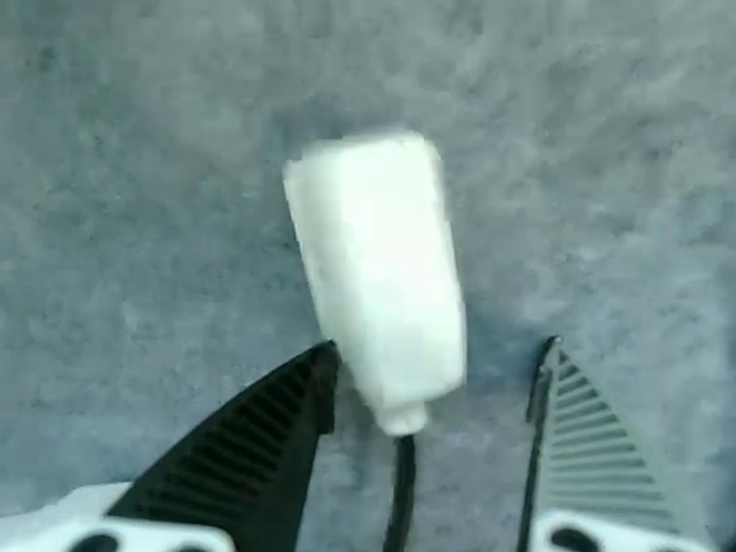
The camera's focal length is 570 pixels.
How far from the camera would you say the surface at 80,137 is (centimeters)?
Somewhere near 12.3 centimeters.
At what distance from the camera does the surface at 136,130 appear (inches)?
Depth: 4.8 inches.
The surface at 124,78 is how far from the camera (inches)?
Close to 4.7 inches.
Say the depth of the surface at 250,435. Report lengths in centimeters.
Maybe 9.9 centimeters.
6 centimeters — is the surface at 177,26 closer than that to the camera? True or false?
False.
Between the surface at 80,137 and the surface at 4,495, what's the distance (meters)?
It's about 0.093 meters.
